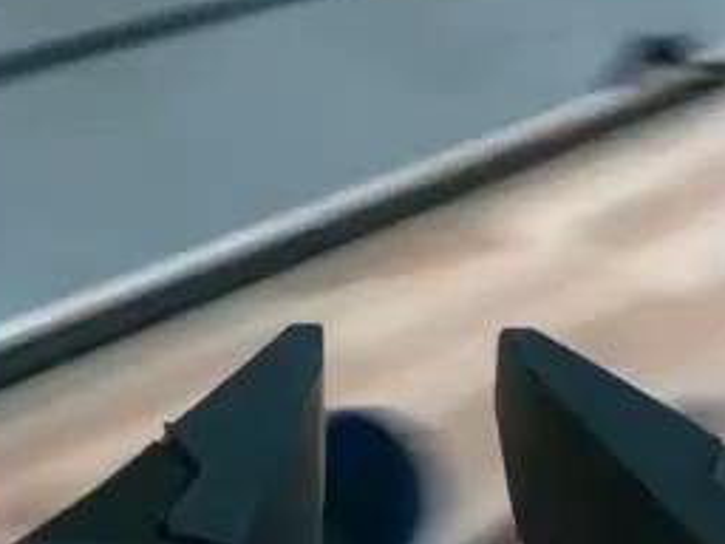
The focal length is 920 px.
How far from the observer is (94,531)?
62 millimetres

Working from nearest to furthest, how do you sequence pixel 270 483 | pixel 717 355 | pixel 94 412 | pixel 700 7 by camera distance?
pixel 270 483, pixel 94 412, pixel 717 355, pixel 700 7

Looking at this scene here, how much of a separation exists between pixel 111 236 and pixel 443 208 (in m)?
1.042

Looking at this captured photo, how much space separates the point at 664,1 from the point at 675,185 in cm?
178.8

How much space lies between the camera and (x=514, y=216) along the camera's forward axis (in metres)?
0.671

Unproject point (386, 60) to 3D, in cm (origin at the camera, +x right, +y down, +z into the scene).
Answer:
(5.1, -46.2, 197.8)

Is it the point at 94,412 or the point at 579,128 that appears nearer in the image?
the point at 94,412

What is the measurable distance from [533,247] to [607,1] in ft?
5.948

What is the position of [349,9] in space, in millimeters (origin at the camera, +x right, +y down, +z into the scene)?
(-31, -600, 2061)

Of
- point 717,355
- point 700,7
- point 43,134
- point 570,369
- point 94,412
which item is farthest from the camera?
point 700,7

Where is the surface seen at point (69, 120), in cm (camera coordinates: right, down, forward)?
(-56.0, -28.9, 171.1)

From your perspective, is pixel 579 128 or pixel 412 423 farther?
pixel 579 128

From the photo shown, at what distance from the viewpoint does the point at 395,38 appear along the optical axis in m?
2.030

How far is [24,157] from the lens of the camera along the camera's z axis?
5.388 ft

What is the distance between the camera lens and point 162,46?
1878 millimetres

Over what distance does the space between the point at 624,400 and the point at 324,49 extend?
76.69 inches

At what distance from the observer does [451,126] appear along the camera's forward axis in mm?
1903

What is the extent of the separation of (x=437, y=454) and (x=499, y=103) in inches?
59.94

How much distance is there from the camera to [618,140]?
0.744m

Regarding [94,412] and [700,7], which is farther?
[700,7]

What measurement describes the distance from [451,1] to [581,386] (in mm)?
2175

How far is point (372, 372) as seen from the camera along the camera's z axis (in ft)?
1.873

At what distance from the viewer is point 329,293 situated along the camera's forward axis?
0.598 m
